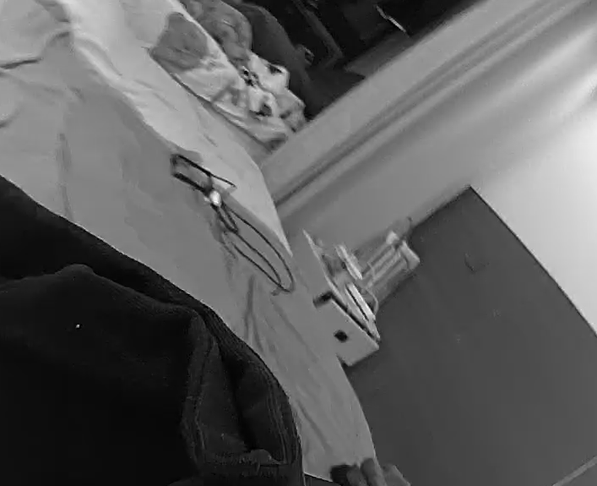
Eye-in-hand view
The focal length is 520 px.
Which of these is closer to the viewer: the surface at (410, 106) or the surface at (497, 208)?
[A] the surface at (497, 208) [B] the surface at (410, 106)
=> B
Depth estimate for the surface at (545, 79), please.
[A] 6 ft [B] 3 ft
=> A
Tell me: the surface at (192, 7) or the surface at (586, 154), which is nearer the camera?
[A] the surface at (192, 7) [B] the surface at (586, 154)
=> A
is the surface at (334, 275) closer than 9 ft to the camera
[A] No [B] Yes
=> B
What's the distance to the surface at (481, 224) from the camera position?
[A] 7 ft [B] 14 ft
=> A
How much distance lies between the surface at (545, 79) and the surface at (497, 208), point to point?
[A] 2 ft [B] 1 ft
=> A
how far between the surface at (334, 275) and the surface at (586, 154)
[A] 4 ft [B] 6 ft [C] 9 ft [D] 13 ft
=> A
